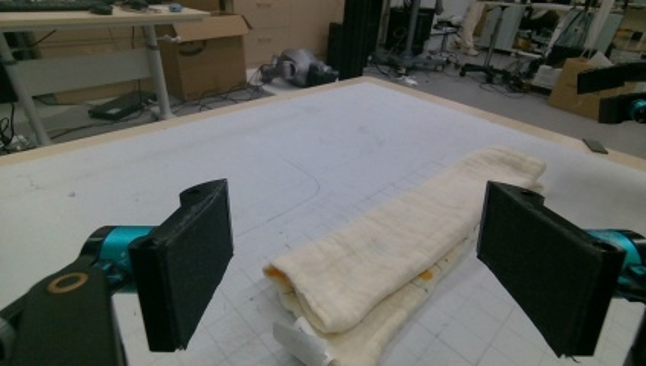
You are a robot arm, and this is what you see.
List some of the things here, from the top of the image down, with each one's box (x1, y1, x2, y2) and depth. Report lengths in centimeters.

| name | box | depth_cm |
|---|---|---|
| beige drawer cabinet | [233, 0, 344, 67] | 297.3 |
| white desk | [0, 8, 209, 145] | 142.0 |
| cardboard box | [158, 12, 248, 101] | 231.5 |
| cardboard box | [548, 58, 634, 120] | 271.6 |
| white desk | [0, 78, 646, 366] | 35.3 |
| black electronic device | [88, 90, 157, 120] | 212.3 |
| folded cream towel | [265, 146, 545, 366] | 20.5 |
| black electronic device | [0, 180, 233, 366] | 8.1 |
| black electronic device | [477, 181, 646, 364] | 8.0 |

